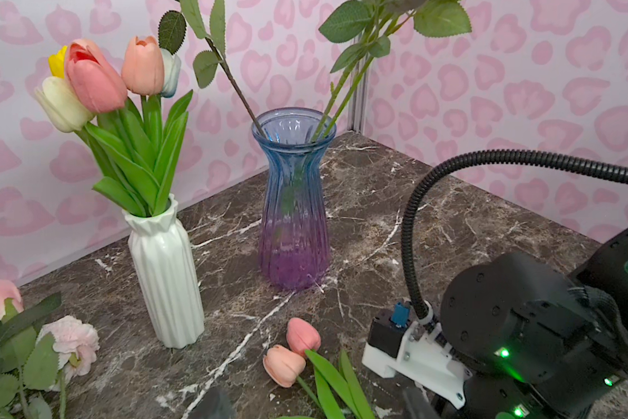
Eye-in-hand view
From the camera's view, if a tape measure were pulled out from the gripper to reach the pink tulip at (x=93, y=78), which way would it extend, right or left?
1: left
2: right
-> 1
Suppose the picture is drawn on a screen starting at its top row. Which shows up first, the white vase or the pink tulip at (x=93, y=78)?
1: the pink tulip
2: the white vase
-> 1
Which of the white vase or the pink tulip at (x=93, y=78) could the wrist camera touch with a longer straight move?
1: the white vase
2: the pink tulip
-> 1
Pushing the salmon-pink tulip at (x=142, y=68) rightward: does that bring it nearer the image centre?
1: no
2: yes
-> 2
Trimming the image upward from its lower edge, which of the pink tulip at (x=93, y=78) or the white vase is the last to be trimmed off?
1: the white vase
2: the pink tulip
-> 2
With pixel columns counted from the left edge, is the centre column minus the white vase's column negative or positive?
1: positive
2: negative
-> 1
